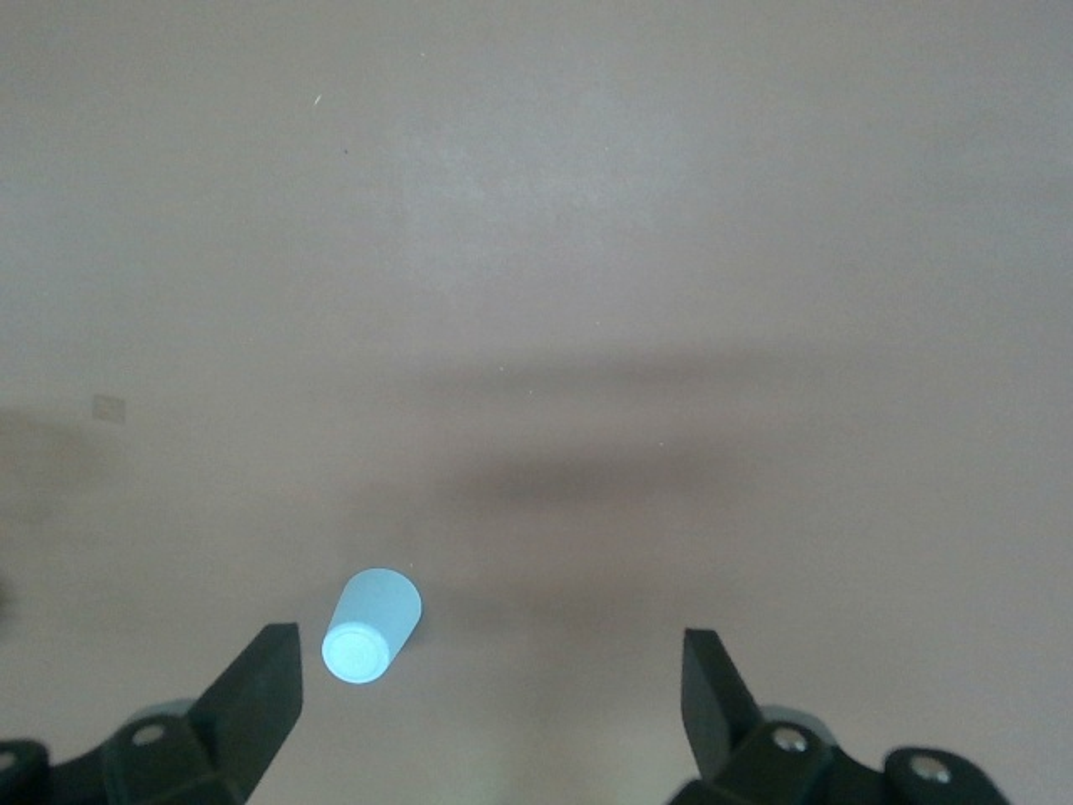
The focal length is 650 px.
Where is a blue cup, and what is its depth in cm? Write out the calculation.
Position in the image: (371, 628)
Edge pixels: (344, 679), (397, 573)
Apparent size = sqrt((397 - 344)**2 + (679 - 573)**2) = 119 px
Physical size ~ 10.0 cm
Distance = focal length * physical size / apparent size = 650 * 10.0 / 119 = 54.6 cm
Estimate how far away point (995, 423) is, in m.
0.558
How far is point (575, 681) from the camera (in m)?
0.622
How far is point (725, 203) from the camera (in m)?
0.525
